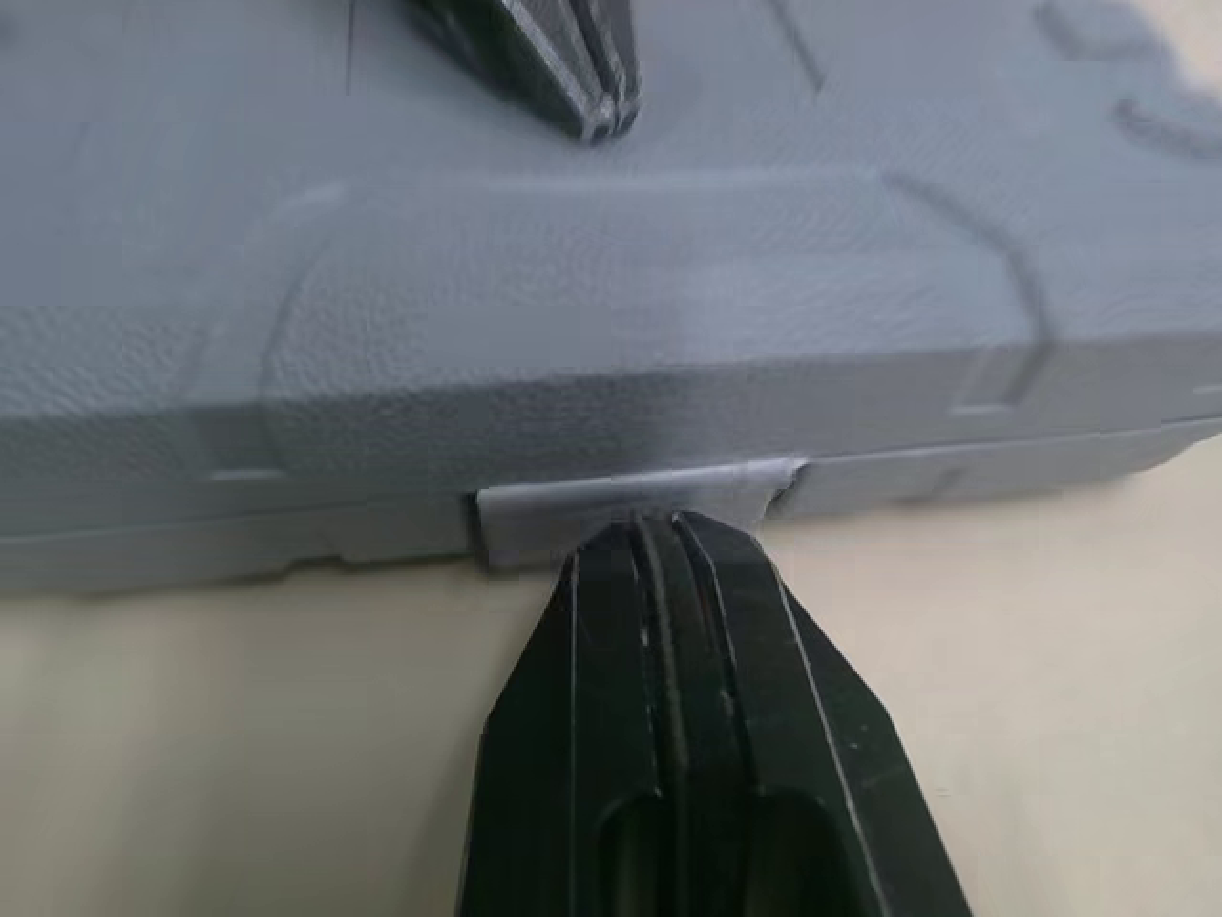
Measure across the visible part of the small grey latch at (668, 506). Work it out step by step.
Physical size: about 3.7 cm
Endpoints: (482, 530), (778, 493)
Apparent size = sqrt((778 - 482)^2 + (530 - 493)^2) = 298 px
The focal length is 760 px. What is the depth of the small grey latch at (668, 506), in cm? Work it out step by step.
Depth = focal length * physical size / apparent size = 760 * 3.7 / 298 = 9.4 cm
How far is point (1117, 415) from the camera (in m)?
0.096
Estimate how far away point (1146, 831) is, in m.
0.100
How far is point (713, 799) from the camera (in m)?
0.057
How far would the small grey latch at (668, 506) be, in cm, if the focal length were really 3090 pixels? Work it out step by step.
Depth = focal length * physical size / apparent size = 3090 * 3.7 / 298 = 38.4 cm
